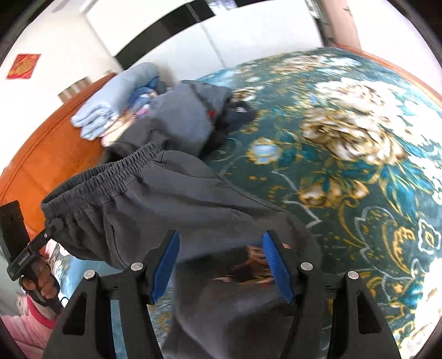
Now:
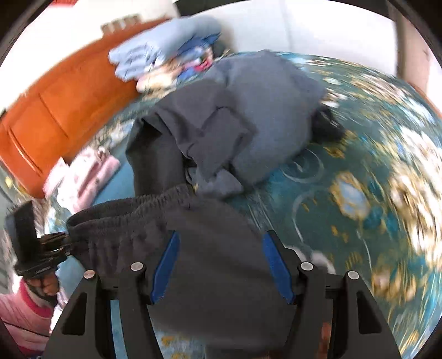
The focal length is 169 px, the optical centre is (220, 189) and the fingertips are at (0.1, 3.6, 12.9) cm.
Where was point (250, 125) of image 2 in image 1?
[171, 134]
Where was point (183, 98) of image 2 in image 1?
[130, 132]
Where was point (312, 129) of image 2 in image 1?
[217, 123]
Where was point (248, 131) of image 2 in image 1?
[170, 138]
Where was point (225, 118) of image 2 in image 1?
[155, 137]
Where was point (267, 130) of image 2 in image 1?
[183, 134]
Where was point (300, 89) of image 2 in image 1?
[204, 100]
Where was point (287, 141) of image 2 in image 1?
[198, 137]
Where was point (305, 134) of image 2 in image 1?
[209, 128]
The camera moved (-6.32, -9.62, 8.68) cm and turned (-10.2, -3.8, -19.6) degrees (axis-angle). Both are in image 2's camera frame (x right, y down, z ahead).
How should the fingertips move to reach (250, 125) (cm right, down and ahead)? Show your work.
Match in image 1: (171, 134)
Lens distortion: too large to triangulate
Depth ≈ 20.5 cm
Right of the camera ≈ 3.9 cm
Down from the camera ≈ -8.3 cm
Offset = (right, down, depth) − fingertips = (3.9, -8.3, 20.5) − (0.1, 3.6, 12.9) = (3.8, -11.9, 7.6) cm
Between the fingers? no
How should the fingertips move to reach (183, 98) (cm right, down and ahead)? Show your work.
Match in image 1: (130, 132)
Lens distortion: too large to triangulate
Depth ≈ 20.6 cm
Right of the camera ≈ -5.1 cm
Down from the camera ≈ -12.7 cm
Offset = (right, down, depth) − fingertips = (-5.1, -12.7, 20.6) − (0.1, 3.6, 12.9) = (-5.2, -16.3, 7.7) cm
Between the fingers? no
